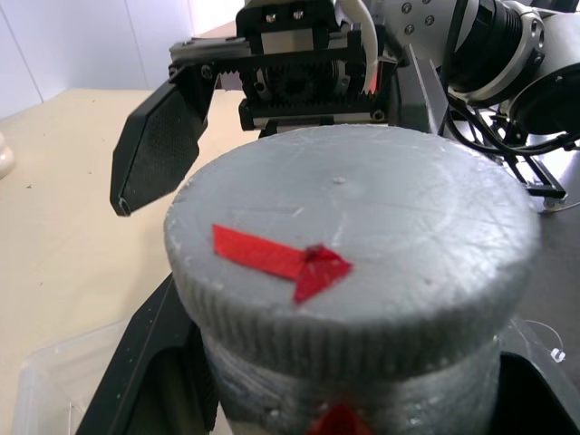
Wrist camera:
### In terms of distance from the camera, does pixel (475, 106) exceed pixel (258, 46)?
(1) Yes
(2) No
(1) Yes

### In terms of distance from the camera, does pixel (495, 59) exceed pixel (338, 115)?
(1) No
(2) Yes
(2) Yes

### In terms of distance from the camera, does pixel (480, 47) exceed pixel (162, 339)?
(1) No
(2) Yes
(2) Yes

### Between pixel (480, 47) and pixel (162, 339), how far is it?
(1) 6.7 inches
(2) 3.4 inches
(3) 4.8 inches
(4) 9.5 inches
(4) 9.5 inches

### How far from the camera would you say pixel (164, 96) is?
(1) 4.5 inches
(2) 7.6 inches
(1) 4.5 inches

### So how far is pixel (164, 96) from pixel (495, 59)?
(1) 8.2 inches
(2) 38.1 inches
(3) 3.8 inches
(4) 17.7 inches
(1) 8.2 inches

